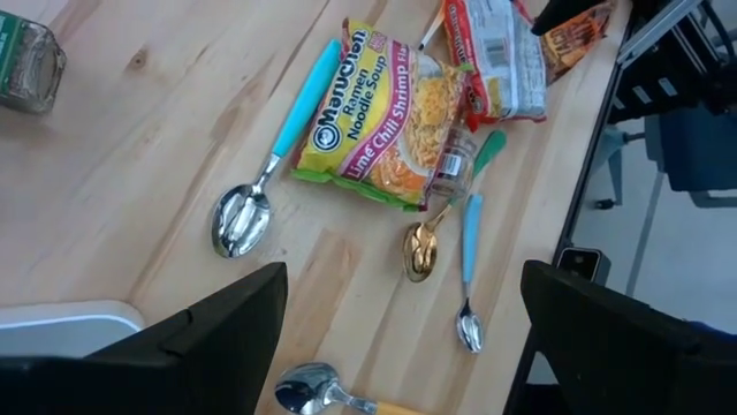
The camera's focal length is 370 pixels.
If a horizontal line swept down the image from its top edge, which would it touch first, the spice jar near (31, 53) or the snack packet near (374, 140)?
A: the spice jar
B: the snack packet

A

Using a camera frame where z increases straight out from the lens, is the z value of the spice jar larger than that of the snack packet near (374, 140)?
A: yes
B: no

B

If the spice jar started tipping sideways toward the snack packet near (374, 140), which side of the spice jar, left or right as the camera sees it, would need a brace?
A: left
B: right

B

In a depth map coloured red for near and blue for far, would the spice jar be bluer than the snack packet near (374, 140)?
A: yes
B: no

B

If you pan a magnifier upward starting at the photo's bottom edge, which of the snack packet near (374, 140) or the spice jar does it pass over first?
A: the spice jar
B: the snack packet

B

In a 1x2 grid whose cells are indexed by increasing x, which cell contains the spice jar, column 1 or column 0?
A: column 0
B: column 1

A

